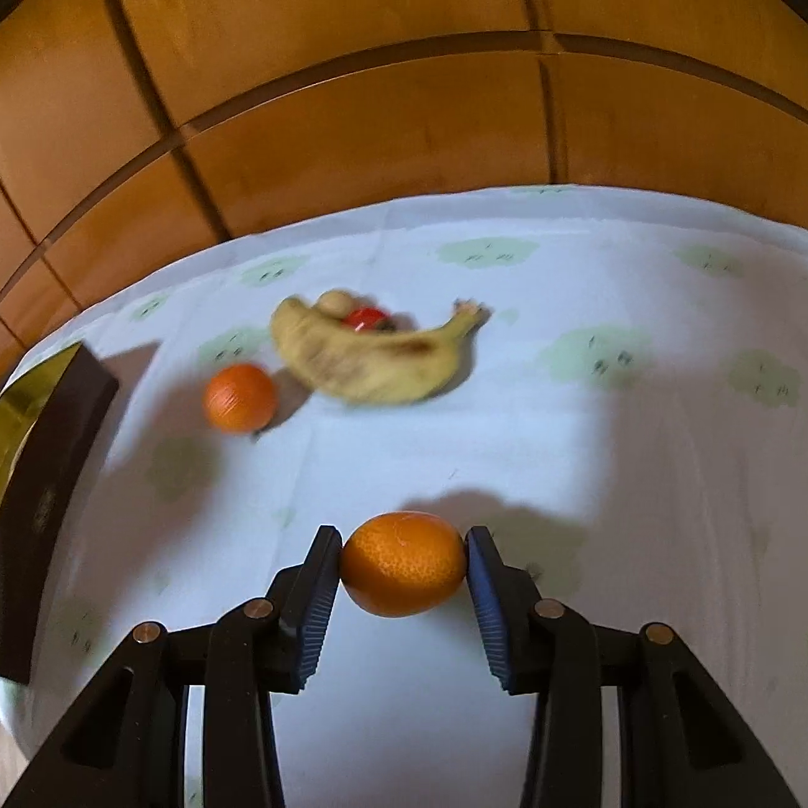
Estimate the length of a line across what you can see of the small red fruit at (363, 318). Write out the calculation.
Real size ≈ 2.5 cm
Edge pixels: (343, 319), (389, 318)
Size in pixels = √((389 − 343)² + (319 − 318)²) = 46 px
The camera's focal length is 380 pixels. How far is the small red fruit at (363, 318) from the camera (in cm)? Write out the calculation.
Depth = focal length × real size / size in pixels = 380 × 2.5 / 46 = 20.7 cm
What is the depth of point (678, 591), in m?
0.106
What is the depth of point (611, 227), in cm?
23.7
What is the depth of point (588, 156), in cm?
26.1
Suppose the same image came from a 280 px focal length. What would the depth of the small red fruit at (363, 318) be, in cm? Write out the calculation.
Depth = focal length × real size / size in pixels = 280 × 2.5 / 46 = 15.2 cm
